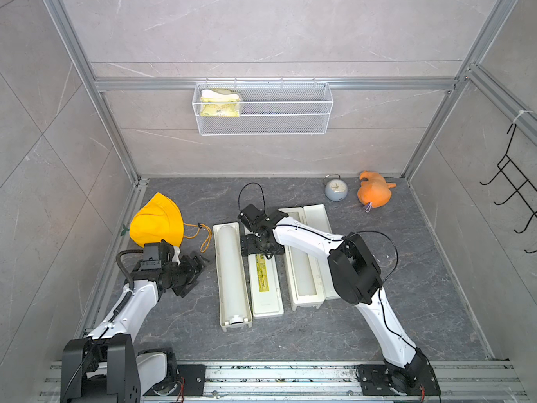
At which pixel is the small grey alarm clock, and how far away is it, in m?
(336, 189), 1.132 m
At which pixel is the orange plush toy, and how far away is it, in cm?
(375, 191), 107.7 cm
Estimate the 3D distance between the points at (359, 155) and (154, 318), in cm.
96.8
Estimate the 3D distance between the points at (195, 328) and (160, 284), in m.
0.277
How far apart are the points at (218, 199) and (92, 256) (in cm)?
48.0
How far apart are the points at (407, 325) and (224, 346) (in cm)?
54.0
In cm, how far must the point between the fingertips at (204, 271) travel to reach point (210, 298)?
9.2
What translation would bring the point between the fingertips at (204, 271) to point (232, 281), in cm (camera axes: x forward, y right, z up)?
-0.5, 8.7, -2.8
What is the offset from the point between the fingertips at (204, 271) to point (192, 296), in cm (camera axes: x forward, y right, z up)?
2.3, -4.3, -8.5
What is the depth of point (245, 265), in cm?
96.6
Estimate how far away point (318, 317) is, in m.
0.857
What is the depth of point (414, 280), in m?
0.937
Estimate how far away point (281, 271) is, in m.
0.955
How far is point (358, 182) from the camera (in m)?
1.214
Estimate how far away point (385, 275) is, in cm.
94.6
